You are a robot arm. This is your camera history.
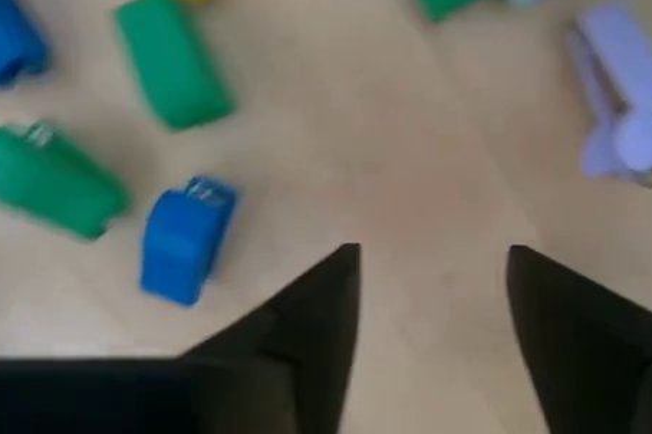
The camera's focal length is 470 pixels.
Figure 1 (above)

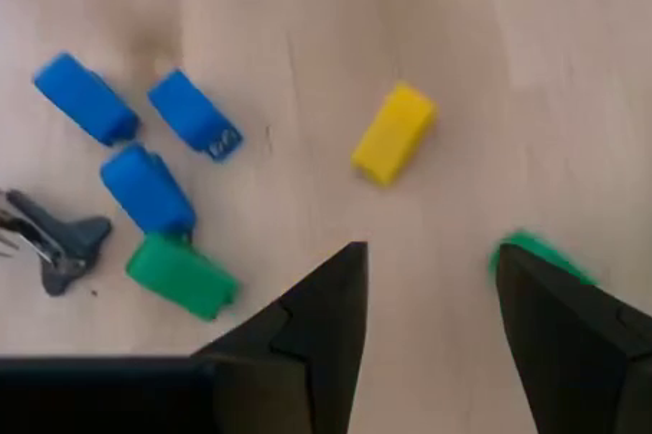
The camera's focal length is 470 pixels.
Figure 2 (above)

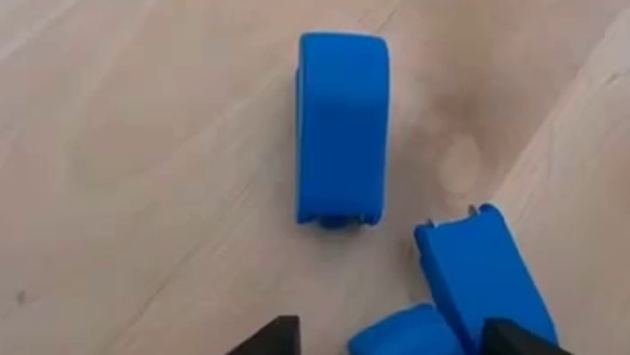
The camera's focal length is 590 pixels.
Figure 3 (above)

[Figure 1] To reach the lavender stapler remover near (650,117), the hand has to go right.
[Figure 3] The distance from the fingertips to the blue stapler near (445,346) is 8 mm.
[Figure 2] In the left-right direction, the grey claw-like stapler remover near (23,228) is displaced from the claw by 162 mm to the left.
